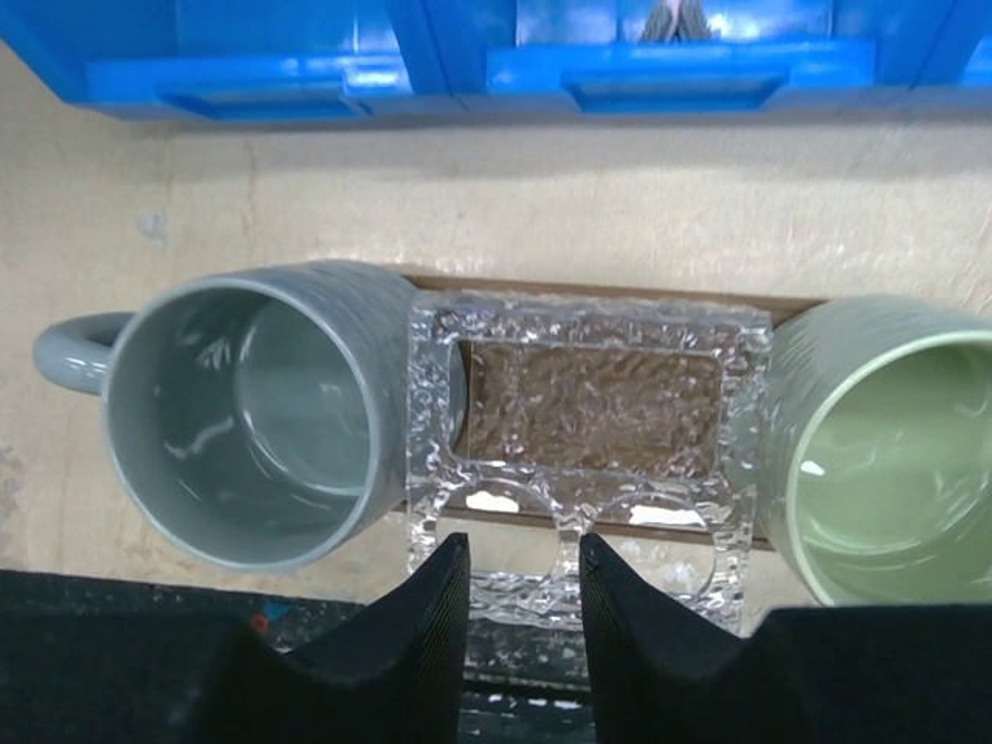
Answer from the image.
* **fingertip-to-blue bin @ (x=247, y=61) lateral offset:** Left by 10 cm.
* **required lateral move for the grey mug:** Left.
